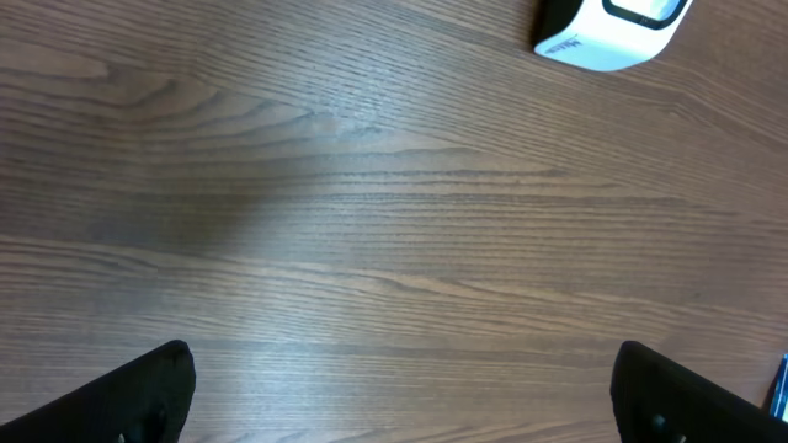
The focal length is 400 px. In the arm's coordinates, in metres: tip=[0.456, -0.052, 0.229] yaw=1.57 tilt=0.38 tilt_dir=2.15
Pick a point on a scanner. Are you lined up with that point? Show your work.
Scanner: pixel (610, 31)
Where the gripper would land: (298, 194)
Gap right in the picture ≈ 0.219 m
Gap up in the picture ≈ 0.121 m
Picture right, in the arm's axes = (cos(yaw), sin(yaw)) = (cos(1.57), sin(1.57)) = (0.001, 1.000)
Picture up, in the arm's axes = (-sin(yaw), cos(yaw)) = (-1.000, 0.001)
Move = gap right × picture right + gap up × picture up = 0.219 × (0.001, 1.000) + 0.121 × (-1.000, 0.001) = (-0.121, 0.219) m
New position = tip + move = (0.456, -0.052) + (-0.121, 0.219) = (0.335, 0.167) m
Distance to move = √((-0.121)² + 0.219²) = 0.250 m
Lined up (within 0.02 m)? 0.250 ≥ 0.02, so no
